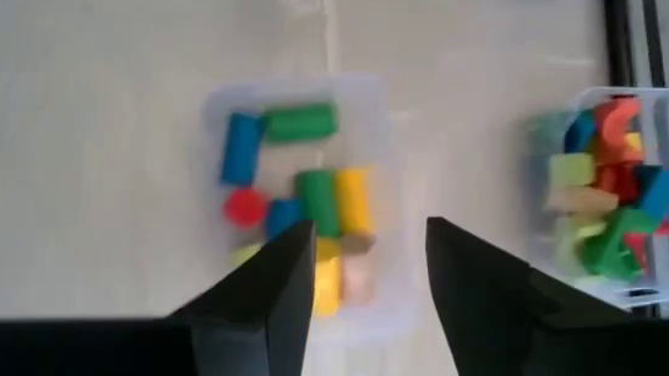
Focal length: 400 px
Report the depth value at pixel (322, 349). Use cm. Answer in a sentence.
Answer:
Pixel (322, 349) has a depth from the camera of 36.6 centimeters.
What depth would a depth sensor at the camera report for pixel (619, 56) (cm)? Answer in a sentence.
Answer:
The estimated depth of pixel (619, 56) from the camera is 45.4 centimeters.
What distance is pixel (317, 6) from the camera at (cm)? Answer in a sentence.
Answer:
From the viewpoint of this photo, pixel (317, 6) is 37.7 centimeters away.
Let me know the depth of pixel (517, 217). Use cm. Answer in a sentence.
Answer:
In camera coordinates, pixel (517, 217) has a depth of 42.2 centimeters.
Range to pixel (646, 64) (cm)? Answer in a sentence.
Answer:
Looking through the camera, pixel (646, 64) is about 46.4 centimeters away.
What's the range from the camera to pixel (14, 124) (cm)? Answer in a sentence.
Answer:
In camera coordinates, pixel (14, 124) has a depth of 31.1 centimeters.
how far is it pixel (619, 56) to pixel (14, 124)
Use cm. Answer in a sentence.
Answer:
The estimated distance from pixel (14, 124) to pixel (619, 56) is 60.9 centimeters.
